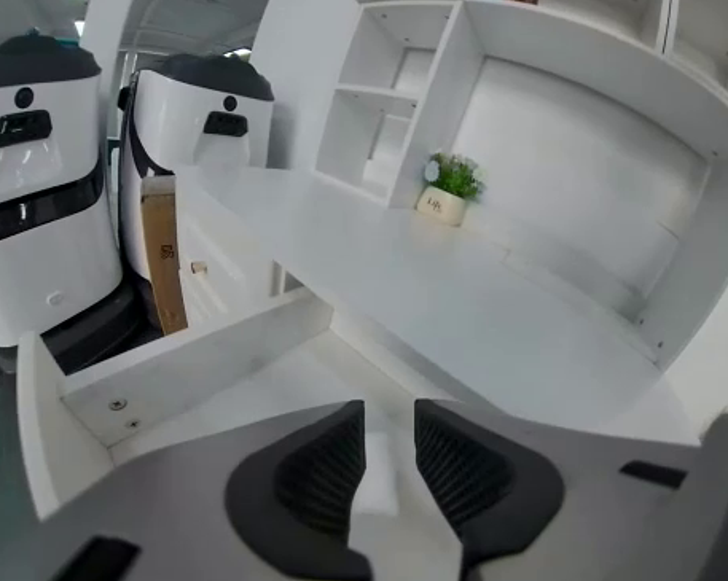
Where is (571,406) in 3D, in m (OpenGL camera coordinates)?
(0.172, -0.100, -0.149)

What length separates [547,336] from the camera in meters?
0.242

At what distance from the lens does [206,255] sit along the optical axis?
364mm

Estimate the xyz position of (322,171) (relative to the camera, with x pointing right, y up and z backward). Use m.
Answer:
(-0.125, 0.347, -0.658)

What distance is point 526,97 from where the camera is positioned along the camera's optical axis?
0.452 metres

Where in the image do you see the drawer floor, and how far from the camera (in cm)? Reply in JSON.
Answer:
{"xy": [295, 386], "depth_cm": 25.0}

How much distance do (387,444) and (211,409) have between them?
17.5cm

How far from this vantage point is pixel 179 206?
1.372 ft

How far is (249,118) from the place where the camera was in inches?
29.75

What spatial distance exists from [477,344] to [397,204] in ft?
1.488

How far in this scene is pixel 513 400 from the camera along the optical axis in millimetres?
143

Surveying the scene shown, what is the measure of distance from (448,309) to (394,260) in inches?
3.79

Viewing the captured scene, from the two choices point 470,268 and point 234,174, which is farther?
point 234,174

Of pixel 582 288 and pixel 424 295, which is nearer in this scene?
pixel 424 295

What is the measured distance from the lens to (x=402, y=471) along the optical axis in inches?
7.75

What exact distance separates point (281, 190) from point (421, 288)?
32.8 cm

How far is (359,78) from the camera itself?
0.541m

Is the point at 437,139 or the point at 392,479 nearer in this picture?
the point at 392,479
